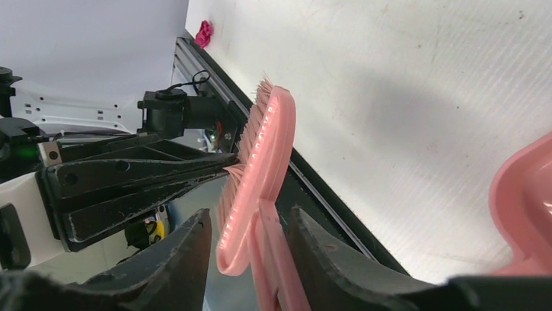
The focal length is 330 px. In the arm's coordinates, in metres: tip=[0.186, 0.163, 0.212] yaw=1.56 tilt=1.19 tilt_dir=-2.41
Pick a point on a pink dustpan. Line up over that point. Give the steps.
Pink dustpan: pixel (533, 184)
Spot straight below the gripper: (471, 180)
Gap right in the picture ≈ 0.040 m
Gap up in the picture ≈ 0.002 m
Picture right, in the arm's axes = (cos(yaw), sin(yaw)) = (cos(1.56), sin(1.56)) = (0.011, 1.000)
Picture up, in the arm's axes = (-sin(yaw), cos(yaw)) = (-1.000, 0.011)
Move = gap right · picture right + gap up · picture up = 0.040 · (0.011, 1.000) + 0.002 · (-1.000, 0.011) = (-0.002, 0.040) m
Target = tip + move = (0.186, 0.163) + (-0.002, 0.040) = (0.184, 0.203) m
Distance to move = √((-0.002)² + 0.040²) = 0.040 m
Already lined up (within 0.02 m)? 0.040 ≥ 0.02, so no
